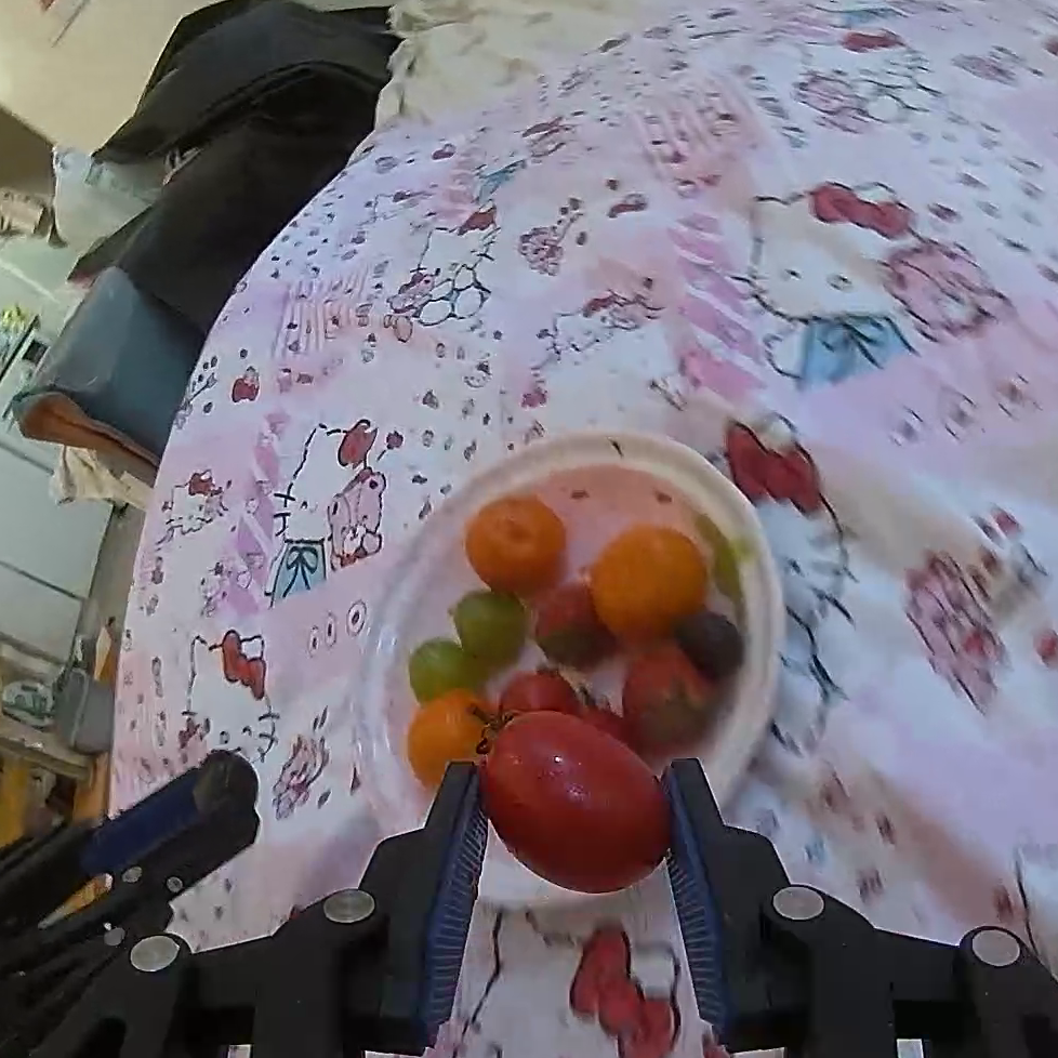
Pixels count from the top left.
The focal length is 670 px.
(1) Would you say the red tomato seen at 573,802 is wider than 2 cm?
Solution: yes
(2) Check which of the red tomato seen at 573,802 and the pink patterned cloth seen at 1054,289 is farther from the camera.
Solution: the pink patterned cloth
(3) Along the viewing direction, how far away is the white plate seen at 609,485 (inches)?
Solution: around 11.3 in
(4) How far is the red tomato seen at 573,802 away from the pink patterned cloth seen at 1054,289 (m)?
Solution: around 0.259 m
